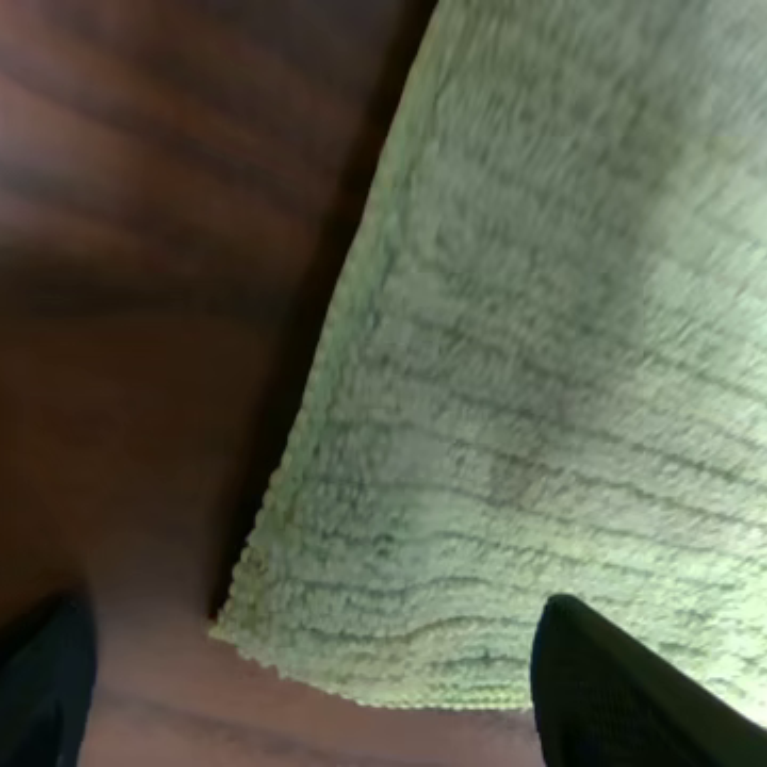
end effector tip to the cloth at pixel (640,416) distance: 66 millimeters
